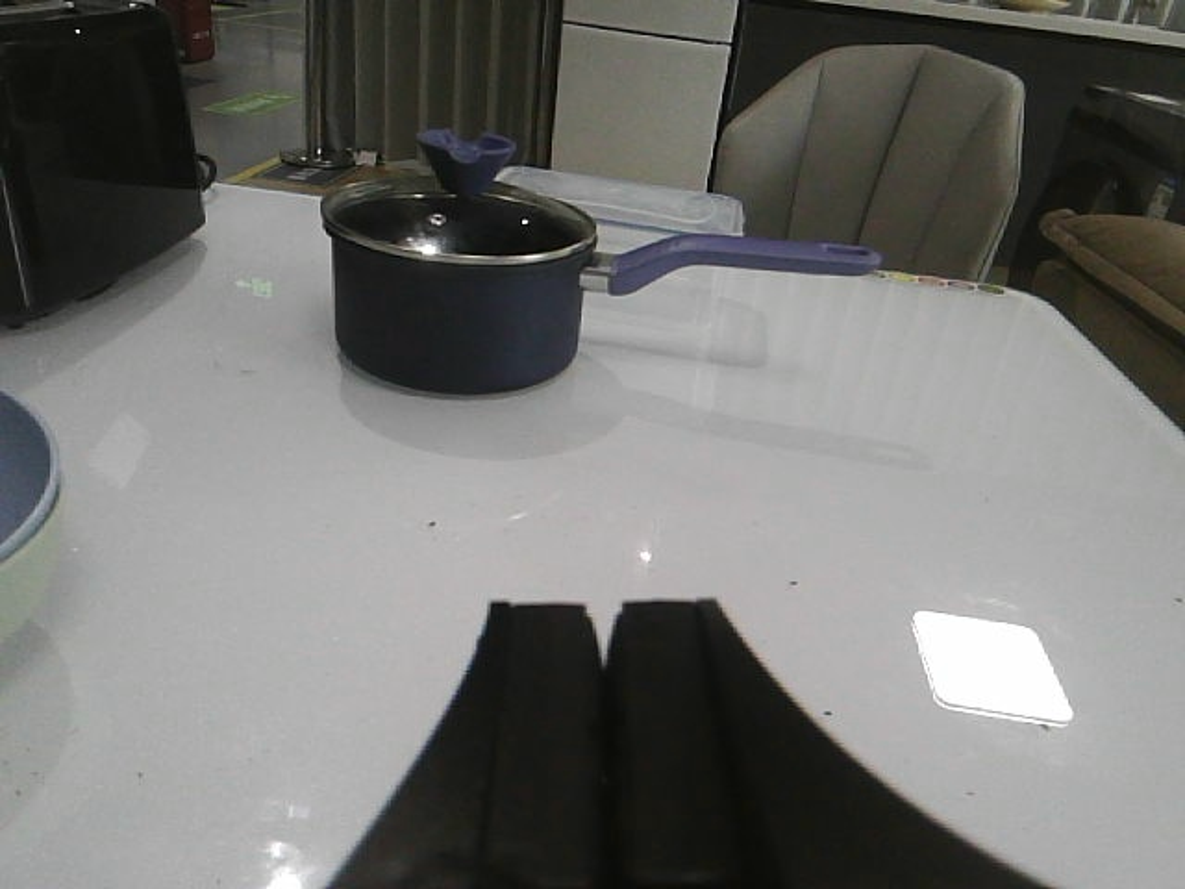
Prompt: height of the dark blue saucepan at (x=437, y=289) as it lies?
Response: The dark blue saucepan at (x=437, y=289) stands 97 mm high.

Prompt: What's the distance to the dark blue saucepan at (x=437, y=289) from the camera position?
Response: The distance from the camera to the dark blue saucepan at (x=437, y=289) is 520 mm.

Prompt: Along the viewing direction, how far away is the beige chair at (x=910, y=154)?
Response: The camera depth at the beige chair at (x=910, y=154) is 1498 mm.

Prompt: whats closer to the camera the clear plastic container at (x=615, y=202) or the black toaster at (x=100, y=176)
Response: Checking the clear plastic container at (x=615, y=202) against the black toaster at (x=100, y=176), the one with less depth is the black toaster.

